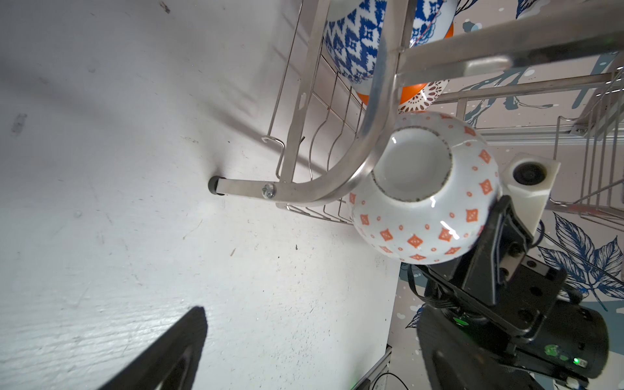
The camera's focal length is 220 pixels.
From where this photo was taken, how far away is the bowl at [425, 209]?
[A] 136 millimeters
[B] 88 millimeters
[A] 136 millimeters
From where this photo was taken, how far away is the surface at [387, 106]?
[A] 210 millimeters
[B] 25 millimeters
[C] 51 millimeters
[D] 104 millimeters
[D] 104 millimeters
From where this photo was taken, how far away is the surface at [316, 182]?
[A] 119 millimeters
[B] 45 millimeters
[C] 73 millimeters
[A] 119 millimeters
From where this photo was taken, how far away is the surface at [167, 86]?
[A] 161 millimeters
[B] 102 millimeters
[A] 161 millimeters
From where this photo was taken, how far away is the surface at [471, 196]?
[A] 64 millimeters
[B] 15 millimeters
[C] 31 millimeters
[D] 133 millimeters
[D] 133 millimeters
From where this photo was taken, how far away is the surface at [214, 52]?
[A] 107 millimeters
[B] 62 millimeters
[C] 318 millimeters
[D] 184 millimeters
[D] 184 millimeters
